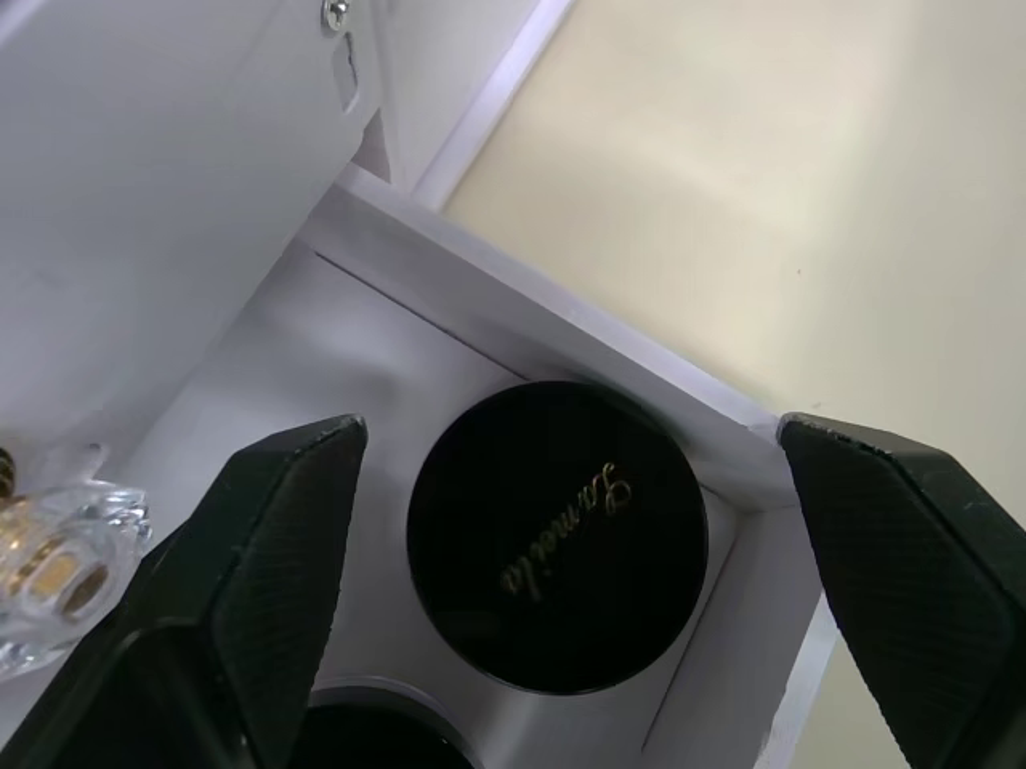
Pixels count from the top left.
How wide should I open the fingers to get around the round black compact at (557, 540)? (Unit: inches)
2.0 in.
